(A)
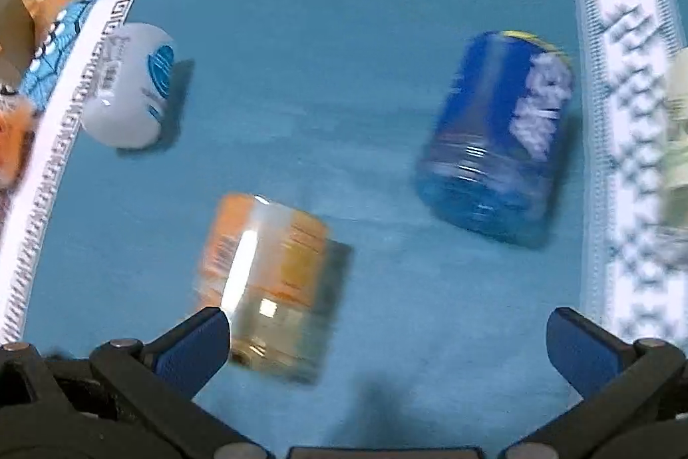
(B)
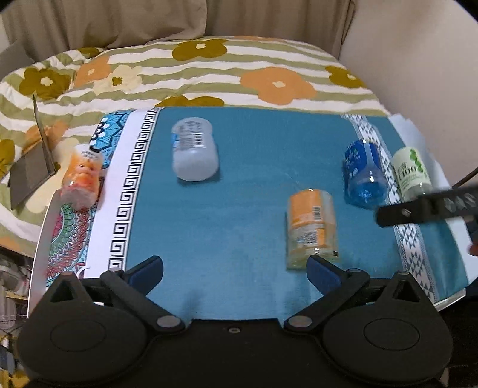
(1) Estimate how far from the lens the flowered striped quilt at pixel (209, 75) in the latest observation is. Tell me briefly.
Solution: Around 0.76m.
